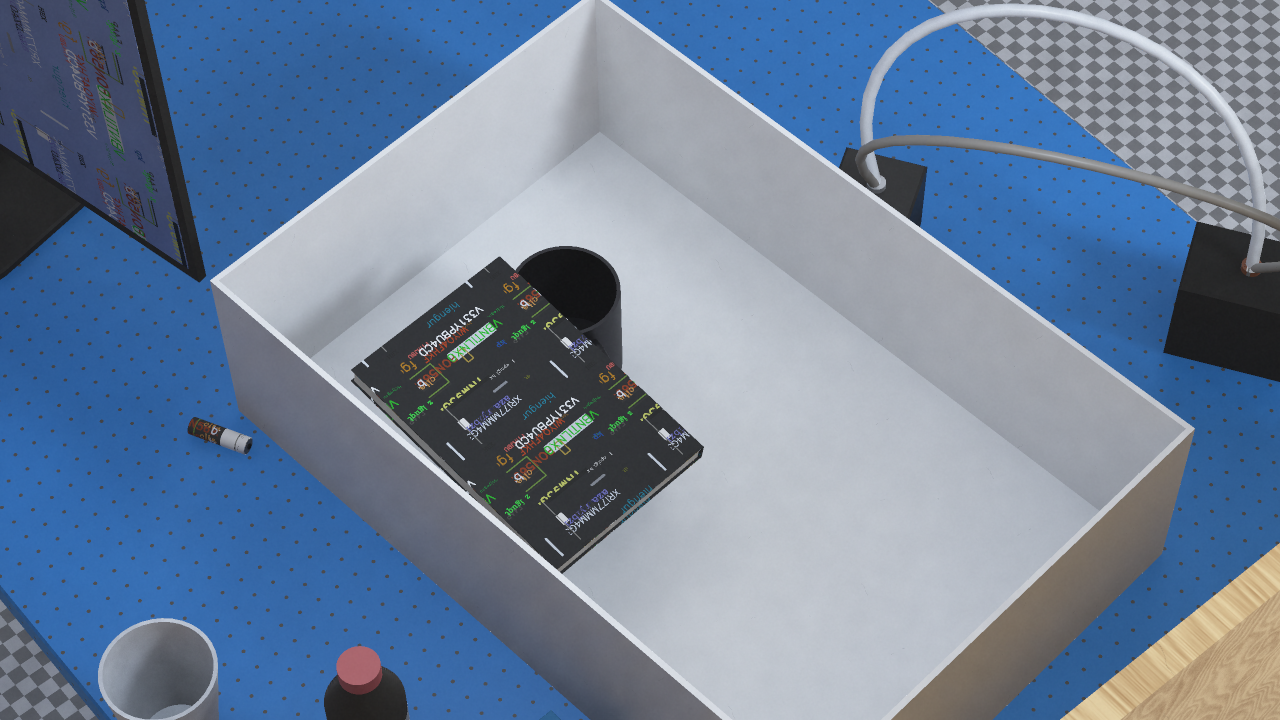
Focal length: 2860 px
In this image, the depth of the battery at [220, 435] is roughly 221 centimetres.
The camera is separated from the book at [527, 414] by 210 centimetres.
The point at [961, 141] lies at roughly 206 centimetres from the camera.
In camera coordinates, the point at [1109, 637] has a depth of 212 centimetres.
The point at [166, 36] lies at roughly 247 centimetres from the camera.
